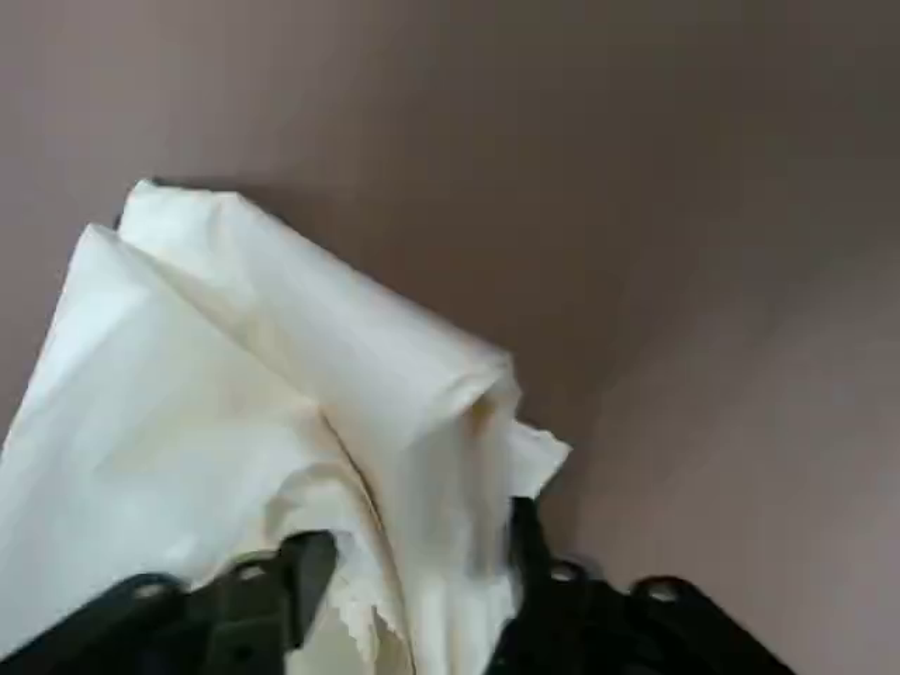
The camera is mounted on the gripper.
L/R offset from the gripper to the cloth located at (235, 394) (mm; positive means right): -56
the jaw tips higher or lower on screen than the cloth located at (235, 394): lower
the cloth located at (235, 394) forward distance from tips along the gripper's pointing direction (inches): 0.3
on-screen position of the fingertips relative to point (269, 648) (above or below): above
